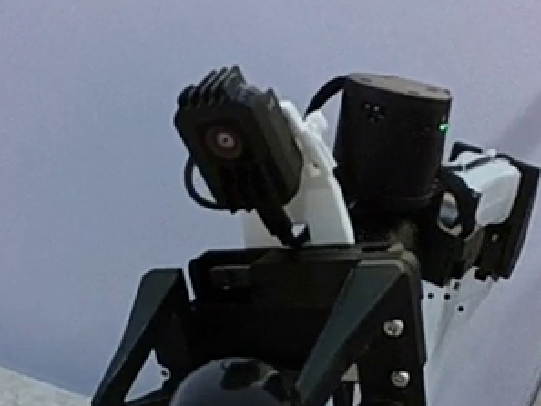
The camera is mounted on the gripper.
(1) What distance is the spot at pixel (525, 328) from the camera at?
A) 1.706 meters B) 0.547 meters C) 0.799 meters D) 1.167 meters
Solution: C
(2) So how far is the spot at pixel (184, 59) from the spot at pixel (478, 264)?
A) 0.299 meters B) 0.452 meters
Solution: B
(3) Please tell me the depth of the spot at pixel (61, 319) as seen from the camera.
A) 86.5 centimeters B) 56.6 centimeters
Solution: A
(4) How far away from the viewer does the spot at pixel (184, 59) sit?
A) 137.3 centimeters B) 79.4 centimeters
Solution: B
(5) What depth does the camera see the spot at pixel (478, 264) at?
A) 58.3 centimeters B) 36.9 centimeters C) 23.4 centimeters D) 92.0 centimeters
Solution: A
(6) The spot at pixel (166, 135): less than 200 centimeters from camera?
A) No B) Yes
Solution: B
